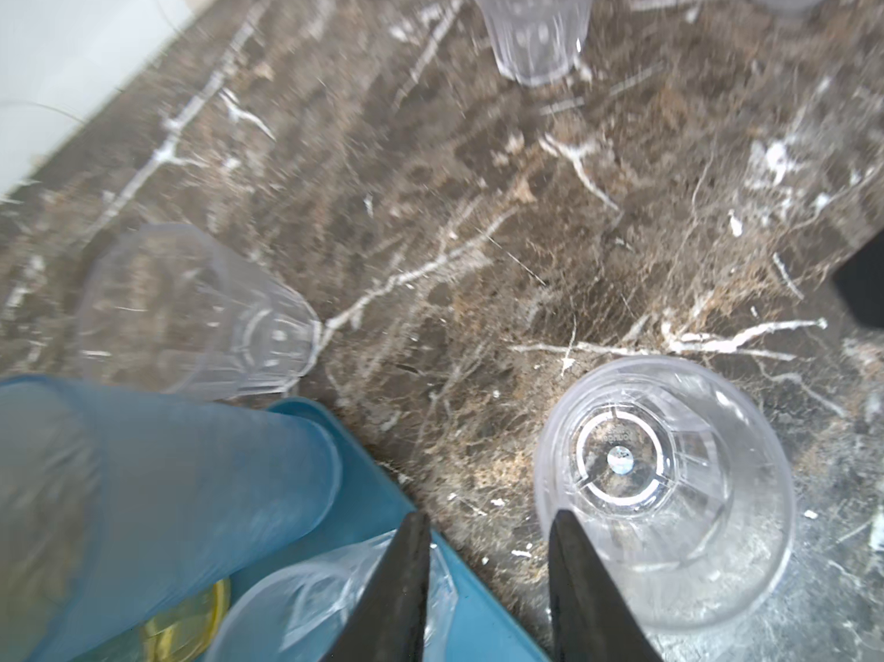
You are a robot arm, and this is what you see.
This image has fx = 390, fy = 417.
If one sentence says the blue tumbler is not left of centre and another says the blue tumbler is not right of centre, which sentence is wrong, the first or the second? the first
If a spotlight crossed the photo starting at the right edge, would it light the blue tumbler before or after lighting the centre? after
